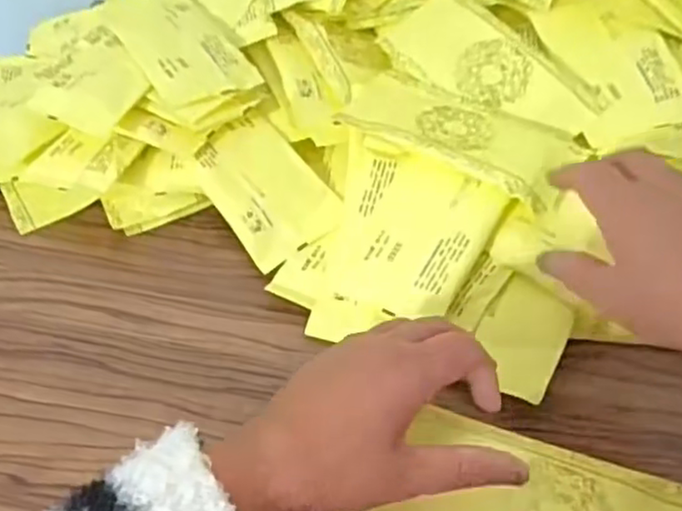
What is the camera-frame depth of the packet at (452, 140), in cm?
50.3
